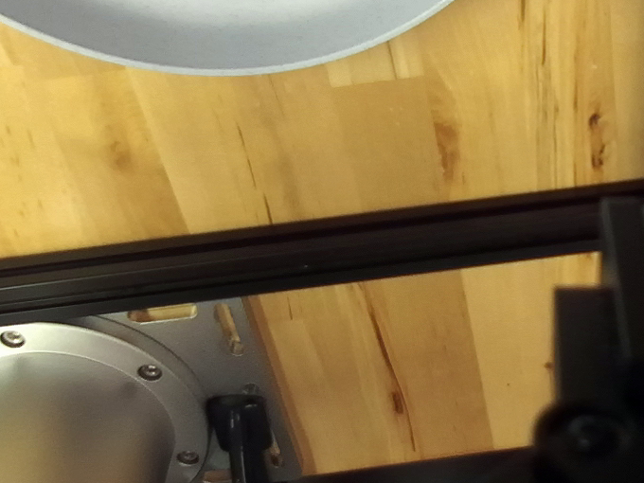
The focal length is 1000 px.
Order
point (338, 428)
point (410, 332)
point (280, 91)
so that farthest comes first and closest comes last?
point (338, 428)
point (410, 332)
point (280, 91)

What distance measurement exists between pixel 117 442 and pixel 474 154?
0.184m

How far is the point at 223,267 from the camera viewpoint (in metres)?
0.418

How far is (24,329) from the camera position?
17.99 inches

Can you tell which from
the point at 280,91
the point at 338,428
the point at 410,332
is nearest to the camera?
the point at 280,91

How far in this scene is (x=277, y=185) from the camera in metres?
0.410

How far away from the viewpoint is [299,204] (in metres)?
0.415

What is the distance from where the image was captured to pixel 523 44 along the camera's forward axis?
0.364 meters

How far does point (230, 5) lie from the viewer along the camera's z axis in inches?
14.40

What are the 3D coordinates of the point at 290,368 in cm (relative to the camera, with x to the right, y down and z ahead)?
(-1.3, 5.8, 47.1)

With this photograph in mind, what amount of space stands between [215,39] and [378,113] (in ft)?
0.212

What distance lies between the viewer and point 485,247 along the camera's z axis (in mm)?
404

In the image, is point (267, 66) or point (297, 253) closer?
point (267, 66)

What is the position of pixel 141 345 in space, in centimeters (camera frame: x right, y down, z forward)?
(-7.6, 4.5, 45.9)

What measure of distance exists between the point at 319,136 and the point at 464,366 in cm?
13.8

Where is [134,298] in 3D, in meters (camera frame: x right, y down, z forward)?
(-0.075, 0.024, 0.435)

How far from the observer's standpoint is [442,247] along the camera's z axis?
0.404 m

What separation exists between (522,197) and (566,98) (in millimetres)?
47

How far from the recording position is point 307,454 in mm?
504

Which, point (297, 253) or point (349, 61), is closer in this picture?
point (349, 61)

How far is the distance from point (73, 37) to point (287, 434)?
0.219 metres

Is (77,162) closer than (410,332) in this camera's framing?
Yes

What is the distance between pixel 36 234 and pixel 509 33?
0.207m
